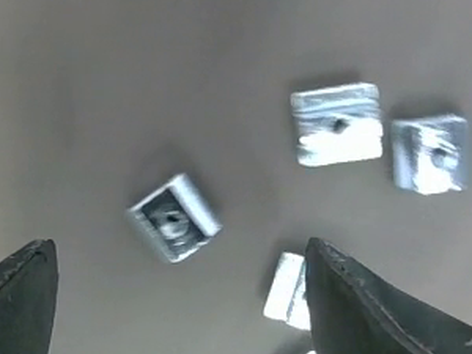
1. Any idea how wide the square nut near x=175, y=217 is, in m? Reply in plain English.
A gripper closing on the square nut near x=175, y=217 needs an opening of about 0.019 meters.
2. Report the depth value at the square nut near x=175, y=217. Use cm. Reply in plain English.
The square nut near x=175, y=217 is at a depth of 16.5 centimeters.
